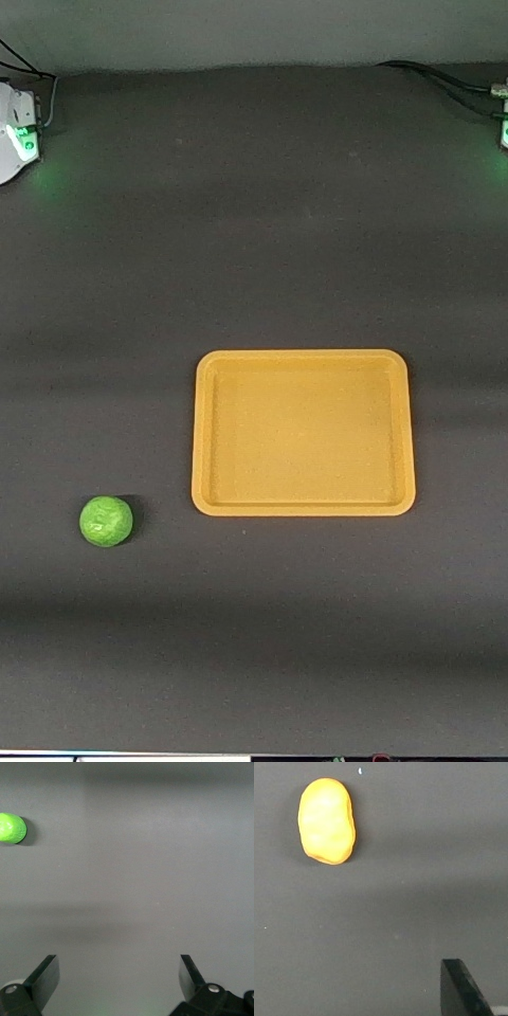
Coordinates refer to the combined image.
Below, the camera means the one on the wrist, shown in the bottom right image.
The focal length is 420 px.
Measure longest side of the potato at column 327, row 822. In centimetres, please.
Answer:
My estimate is 9.3 centimeters.
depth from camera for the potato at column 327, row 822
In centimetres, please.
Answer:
It's roughly 43.3 centimeters from the lens.
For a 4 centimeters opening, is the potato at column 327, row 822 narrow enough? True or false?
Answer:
False
